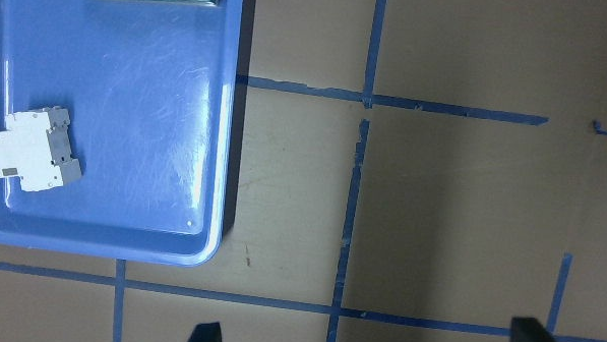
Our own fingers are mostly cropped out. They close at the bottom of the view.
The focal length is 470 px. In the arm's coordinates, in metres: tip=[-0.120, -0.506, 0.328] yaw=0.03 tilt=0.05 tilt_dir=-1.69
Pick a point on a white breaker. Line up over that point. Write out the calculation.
White breaker: at (35, 152)
Spot straight below the gripper: (342, 165)
Error right in the image ≈ -0.299 m
Error up in the image ≈ 0.027 m
Image right, in the arm's axes = (cos(yaw), sin(yaw)) = (cos(0.03), sin(0.03)) = (1.000, 0.030)
Image up, in the arm's axes = (-sin(yaw), cos(yaw)) = (-0.030, 1.000)
Move = error right × image right + error up × image up = -0.299 × (1.000, 0.030) + 0.027 × (-0.030, 1.000) = (-0.300, 0.018) m
Goal = tip + move = (-0.120, -0.506) + (-0.300, 0.018) = (-0.420, -0.488) m
Distance to move = √((-0.300)² + 0.018²) = 0.301 m
Lined up to begin with (within 0.02 m)? 0.301 ≥ 0.02, so no
